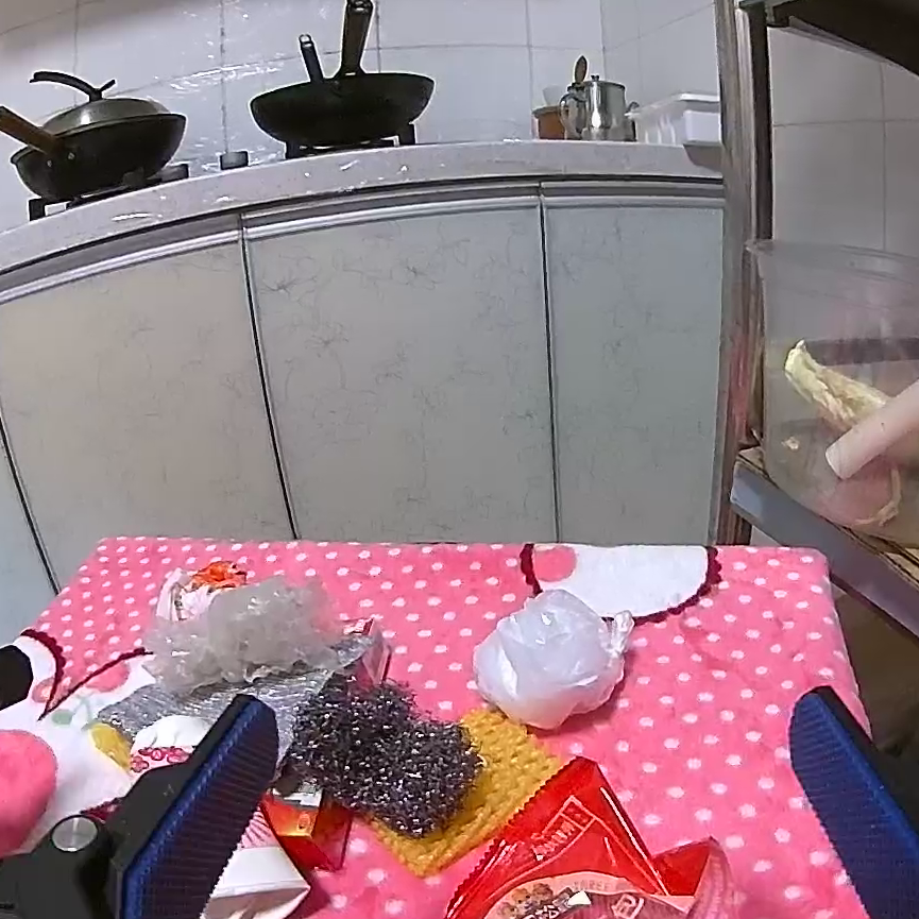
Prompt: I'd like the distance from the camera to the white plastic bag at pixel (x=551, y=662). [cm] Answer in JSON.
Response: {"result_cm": 26.6}

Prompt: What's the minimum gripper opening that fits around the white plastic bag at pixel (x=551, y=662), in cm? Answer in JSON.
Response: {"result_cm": 6.1}

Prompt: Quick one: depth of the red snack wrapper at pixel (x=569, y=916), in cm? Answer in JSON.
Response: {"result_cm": 17.6}

